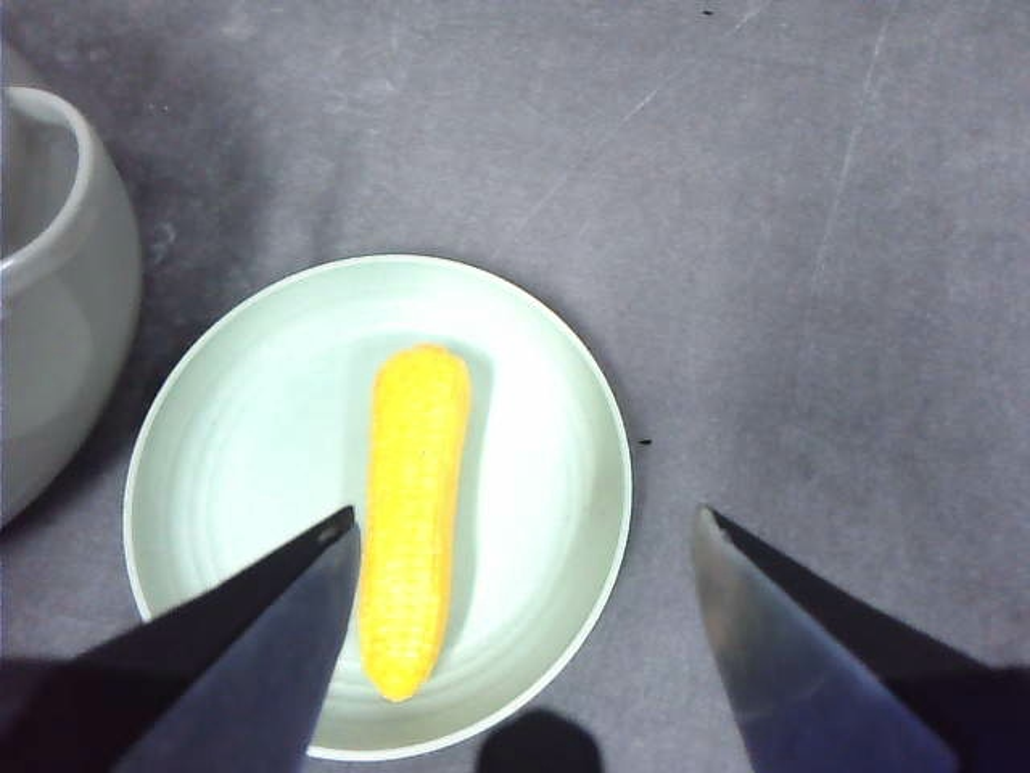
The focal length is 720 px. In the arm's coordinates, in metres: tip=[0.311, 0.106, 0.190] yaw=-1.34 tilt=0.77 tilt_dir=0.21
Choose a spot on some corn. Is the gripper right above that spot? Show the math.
Corn: at (416, 516)
Going straight down, the gripper lands at: (512, 615)
Error right in the picture ≈ -0.038 m
Error up in the picture ≈ 0.031 m
Picture right, in the arm's axes = (cos(yaw), sin(yaw)) = (cos(-1.34), sin(-1.34)) = (0.229, -0.973)
Picture up, in the arm's axes = (-sin(yaw), cos(yaw)) = (0.973, 0.229)
Move = error right × picture right + error up × picture up = -0.038 × (0.229, -0.973) + 0.031 × (0.973, 0.229) = (0.021, 0.044) m
Goal = tip + move = (0.311, 0.106) + (0.021, 0.044) = (0.332, 0.150) m
Distance to move = √(0.021² + 0.044²) = 0.049 m
Lined up (within 0.02 m)? 0.049 ≥ 0.02, so no
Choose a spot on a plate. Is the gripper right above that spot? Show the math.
Plate: at (243, 453)
Going straight down, the gripper lands at: (512, 615)
Error right in the picture ≈ -0.118 m
Error up in the picture ≈ 0.065 m
Picture right, in the arm's axes = (cos(yaw), sin(yaw)) = (cos(-1.34), sin(-1.34)) = (0.229, -0.973)
Picture up, in the arm's axes = (-sin(yaw), cos(yaw)) = (0.973, 0.229)
Move = error right × picture right + error up × picture up = -0.118 × (0.229, -0.973) + 0.065 × (0.973, 0.229) = (0.036, 0.130) m
Goal = tip + move = (0.311, 0.106) + (0.036, 0.130) = (0.347, 0.236) m
Distance to move = √(0.036² + 0.130²) = 0.135 m
Lined up (within 0.02 m)? 0.135 ≥ 0.02, so no
